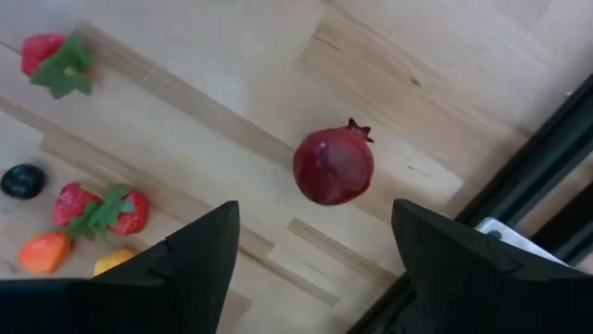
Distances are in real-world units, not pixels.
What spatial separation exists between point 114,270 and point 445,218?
0.09m

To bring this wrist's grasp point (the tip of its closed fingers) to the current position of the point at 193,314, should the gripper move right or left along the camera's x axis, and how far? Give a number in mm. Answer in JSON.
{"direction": "left", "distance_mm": 34}

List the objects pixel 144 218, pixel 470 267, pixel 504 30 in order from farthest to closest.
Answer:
1. pixel 144 218
2. pixel 504 30
3. pixel 470 267

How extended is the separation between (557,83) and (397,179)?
103mm

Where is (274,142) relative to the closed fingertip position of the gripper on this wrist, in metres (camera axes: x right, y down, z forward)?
(-0.024, -0.034, 0.089)

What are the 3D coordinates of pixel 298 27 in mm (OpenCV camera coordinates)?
(2, -80, 174)

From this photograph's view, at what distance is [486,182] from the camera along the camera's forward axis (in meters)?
0.19

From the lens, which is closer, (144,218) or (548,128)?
(548,128)

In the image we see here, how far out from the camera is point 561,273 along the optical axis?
6.1cm

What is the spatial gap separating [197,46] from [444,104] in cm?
15.3

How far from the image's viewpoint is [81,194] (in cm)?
20.9

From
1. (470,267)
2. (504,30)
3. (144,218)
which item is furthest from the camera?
(144,218)

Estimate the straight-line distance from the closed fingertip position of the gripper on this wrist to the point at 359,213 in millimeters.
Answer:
106

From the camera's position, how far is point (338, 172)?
0.16 meters

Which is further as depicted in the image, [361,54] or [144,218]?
[144,218]

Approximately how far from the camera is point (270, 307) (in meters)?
0.24

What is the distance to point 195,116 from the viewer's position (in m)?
0.20

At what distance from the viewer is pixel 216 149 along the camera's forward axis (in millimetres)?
203

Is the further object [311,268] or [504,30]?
[311,268]

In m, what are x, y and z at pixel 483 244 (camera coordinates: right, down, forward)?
(0.046, 0.019, 0.073)

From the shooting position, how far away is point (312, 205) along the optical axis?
210 mm

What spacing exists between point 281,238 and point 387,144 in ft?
0.33

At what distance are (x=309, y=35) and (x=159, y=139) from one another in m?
0.12

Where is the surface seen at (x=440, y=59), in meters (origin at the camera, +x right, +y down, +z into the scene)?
(0.084, -0.061, 0.172)

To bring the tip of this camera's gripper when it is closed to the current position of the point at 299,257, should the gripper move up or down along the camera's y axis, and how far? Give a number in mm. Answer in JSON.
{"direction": "down", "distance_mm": 50}

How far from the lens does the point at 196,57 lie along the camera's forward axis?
0.606ft

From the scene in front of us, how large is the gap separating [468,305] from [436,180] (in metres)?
0.14
